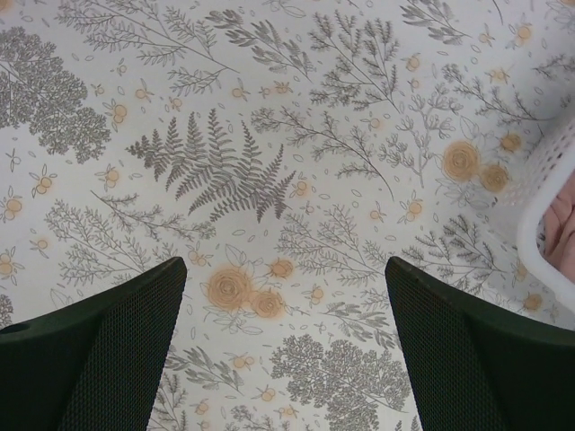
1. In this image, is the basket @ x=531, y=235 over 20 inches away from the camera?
No.
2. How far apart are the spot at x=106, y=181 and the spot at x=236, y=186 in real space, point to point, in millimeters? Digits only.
121
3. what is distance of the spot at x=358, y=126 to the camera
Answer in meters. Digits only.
0.341
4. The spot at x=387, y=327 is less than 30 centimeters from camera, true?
No.
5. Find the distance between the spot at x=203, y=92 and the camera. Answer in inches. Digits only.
12.8
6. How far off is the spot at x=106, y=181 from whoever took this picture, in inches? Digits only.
12.9
